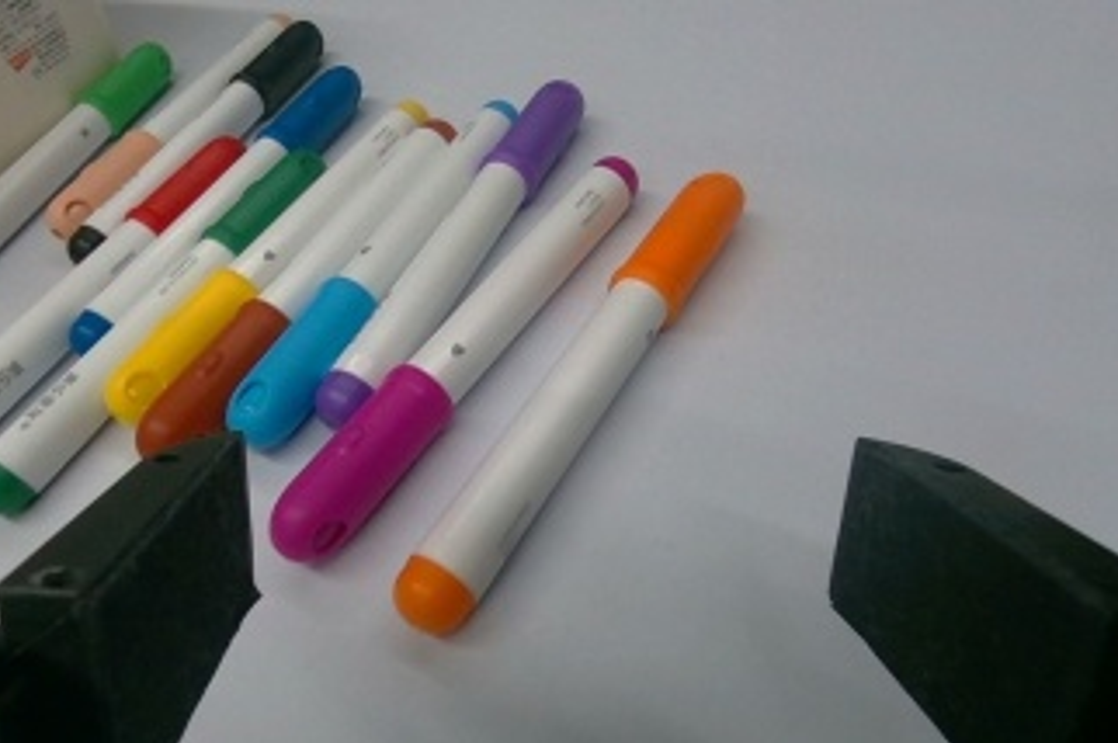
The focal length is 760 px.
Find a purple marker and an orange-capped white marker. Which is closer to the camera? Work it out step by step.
Purple marker: pixel (522, 157), depth: about 21.6 cm
Orange-capped white marker: pixel (446, 578), depth: about 13.8 cm
Comparison: 13.8 < 21.6
Answer: orange-capped white marker
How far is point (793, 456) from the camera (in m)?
0.155
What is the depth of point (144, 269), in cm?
21.5
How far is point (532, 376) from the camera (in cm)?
18.2
